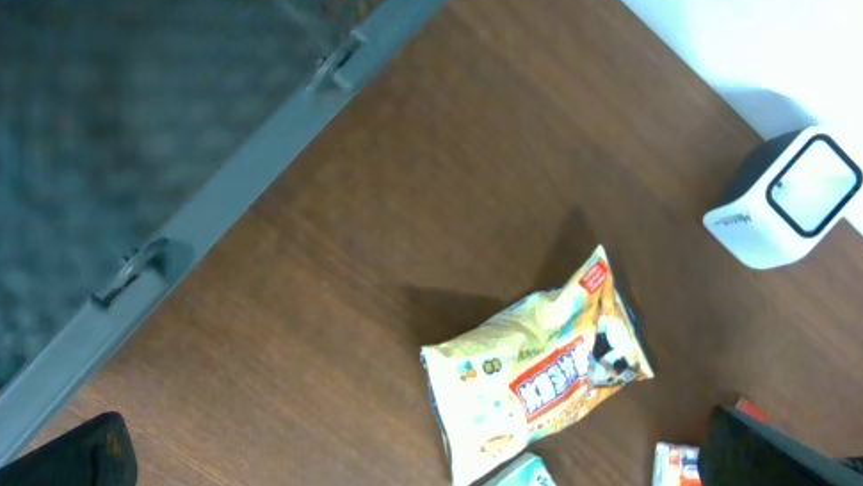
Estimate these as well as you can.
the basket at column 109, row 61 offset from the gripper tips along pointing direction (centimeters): 37
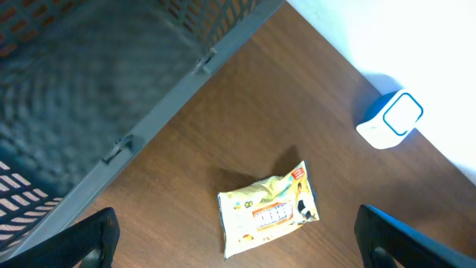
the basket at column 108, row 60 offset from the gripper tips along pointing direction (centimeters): 37
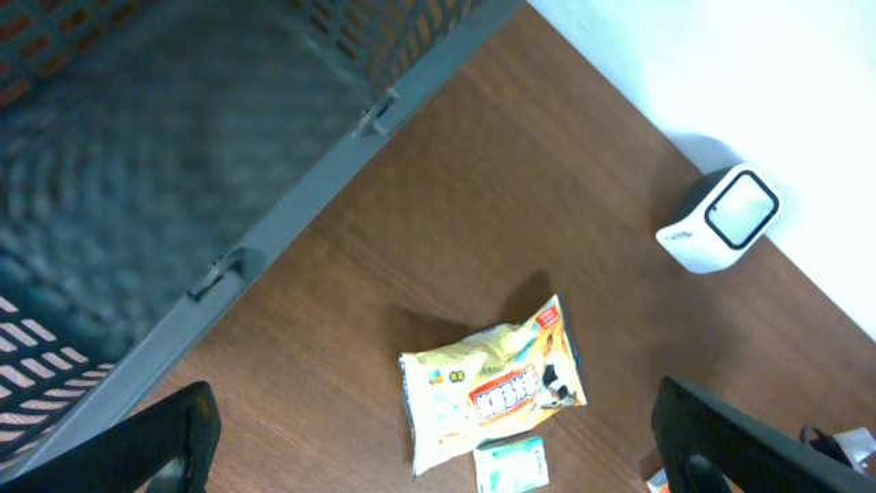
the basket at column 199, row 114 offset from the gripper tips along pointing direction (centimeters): 37
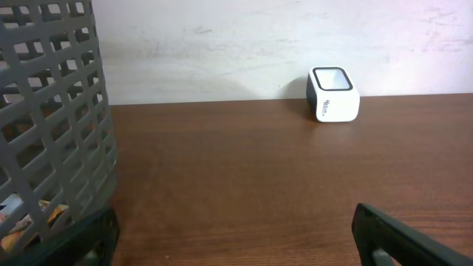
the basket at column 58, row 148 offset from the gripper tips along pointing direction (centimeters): 11
